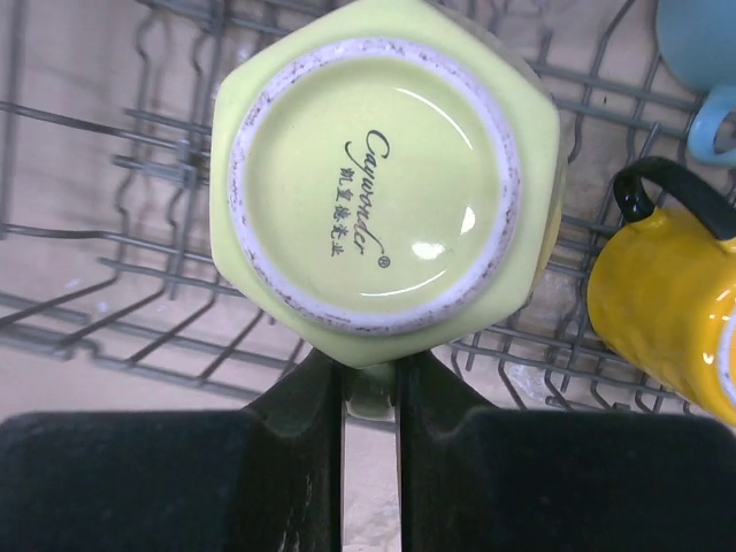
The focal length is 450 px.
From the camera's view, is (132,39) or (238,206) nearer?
(238,206)

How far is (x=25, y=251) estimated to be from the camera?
0.27 meters

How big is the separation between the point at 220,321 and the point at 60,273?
10.2cm

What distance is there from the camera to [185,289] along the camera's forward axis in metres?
0.27

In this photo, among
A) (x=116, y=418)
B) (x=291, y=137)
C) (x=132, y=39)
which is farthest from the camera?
(x=132, y=39)

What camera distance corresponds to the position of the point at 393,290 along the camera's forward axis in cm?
8.0

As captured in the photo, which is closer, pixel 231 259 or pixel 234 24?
pixel 231 259

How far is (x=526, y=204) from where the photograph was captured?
80 mm

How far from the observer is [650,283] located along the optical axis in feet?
0.65

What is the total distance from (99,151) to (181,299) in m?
0.10

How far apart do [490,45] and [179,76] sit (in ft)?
0.71

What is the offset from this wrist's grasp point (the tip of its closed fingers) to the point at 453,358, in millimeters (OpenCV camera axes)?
(48, 30, 122)

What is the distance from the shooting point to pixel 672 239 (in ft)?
0.66

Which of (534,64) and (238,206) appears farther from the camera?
(534,64)

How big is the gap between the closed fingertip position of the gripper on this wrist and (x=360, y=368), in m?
0.04

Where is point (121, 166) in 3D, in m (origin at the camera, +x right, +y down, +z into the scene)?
(-0.145, -0.066, 0.254)

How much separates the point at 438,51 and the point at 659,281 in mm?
168

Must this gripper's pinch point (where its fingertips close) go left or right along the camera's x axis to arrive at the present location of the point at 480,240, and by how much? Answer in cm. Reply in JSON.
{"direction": "right", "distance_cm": 2.0}

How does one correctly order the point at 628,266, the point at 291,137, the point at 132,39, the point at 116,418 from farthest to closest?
the point at 132,39
the point at 628,266
the point at 291,137
the point at 116,418

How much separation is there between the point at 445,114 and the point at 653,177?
163 mm

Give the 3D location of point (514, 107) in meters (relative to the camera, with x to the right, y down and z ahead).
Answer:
(0.025, -0.031, 0.080)

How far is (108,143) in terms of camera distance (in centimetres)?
25.3

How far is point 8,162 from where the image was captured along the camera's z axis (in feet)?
0.85

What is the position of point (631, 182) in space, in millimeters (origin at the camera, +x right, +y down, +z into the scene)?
(124, -48, 216)

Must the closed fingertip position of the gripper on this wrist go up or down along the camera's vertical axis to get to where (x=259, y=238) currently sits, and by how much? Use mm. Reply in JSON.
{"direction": "up", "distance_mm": 23}

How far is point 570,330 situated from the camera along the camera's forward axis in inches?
10.55

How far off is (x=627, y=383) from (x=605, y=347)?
0.02 metres
